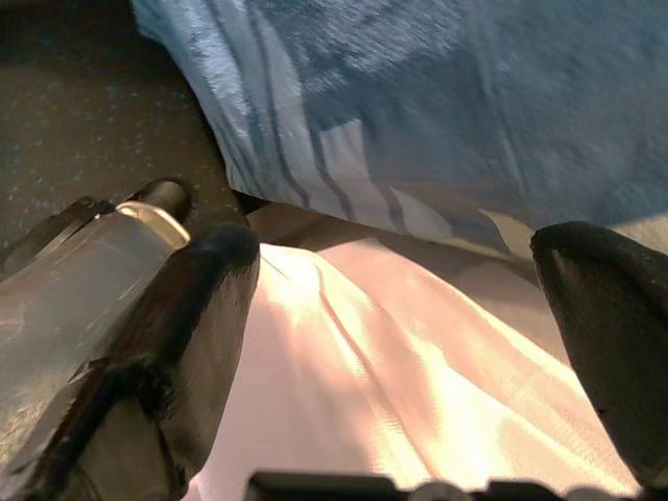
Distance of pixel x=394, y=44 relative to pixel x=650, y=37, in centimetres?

9.1 centimetres

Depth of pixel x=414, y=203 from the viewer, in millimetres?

248 millimetres

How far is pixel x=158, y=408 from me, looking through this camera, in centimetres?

6.0 centimetres

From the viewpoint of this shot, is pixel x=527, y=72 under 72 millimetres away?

no

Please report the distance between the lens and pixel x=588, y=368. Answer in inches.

3.3 inches

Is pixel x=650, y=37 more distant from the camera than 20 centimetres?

no

